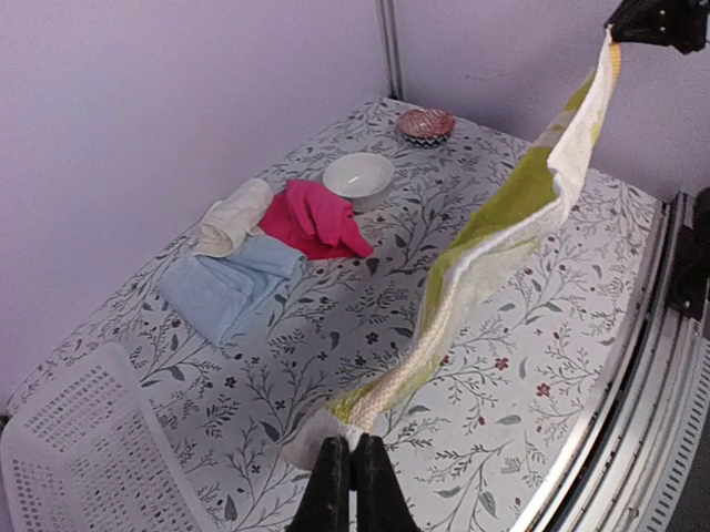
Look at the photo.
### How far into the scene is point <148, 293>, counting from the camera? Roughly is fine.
59 cm

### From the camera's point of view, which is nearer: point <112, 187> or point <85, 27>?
point <85, 27>

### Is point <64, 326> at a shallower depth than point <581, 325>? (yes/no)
no

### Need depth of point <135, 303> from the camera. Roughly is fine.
58 cm

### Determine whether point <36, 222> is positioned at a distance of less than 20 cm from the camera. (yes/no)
no

